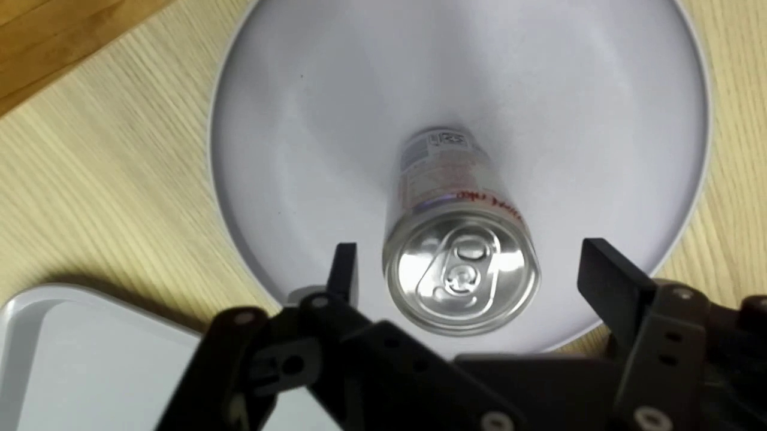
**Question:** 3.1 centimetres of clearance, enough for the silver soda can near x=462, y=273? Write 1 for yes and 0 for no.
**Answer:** 0

